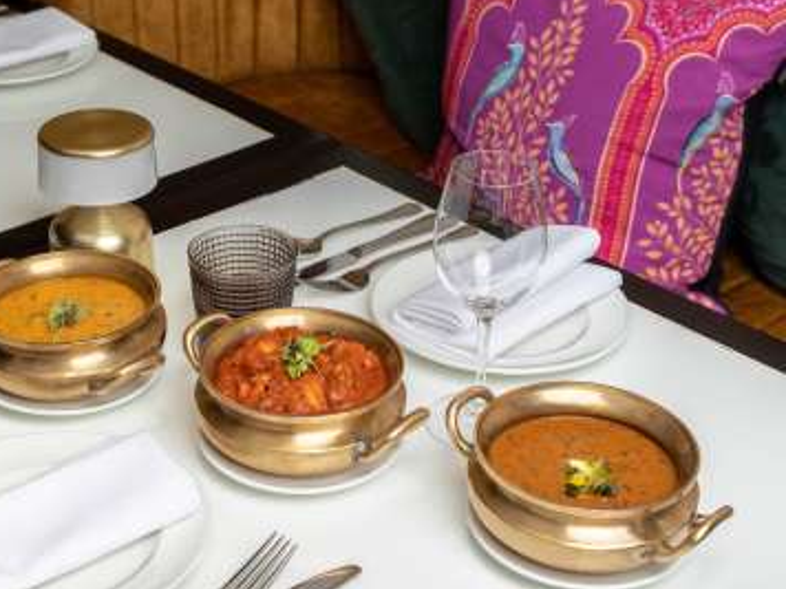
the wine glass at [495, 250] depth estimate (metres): 1.71
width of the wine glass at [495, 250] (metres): 0.08
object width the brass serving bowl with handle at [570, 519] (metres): 0.12
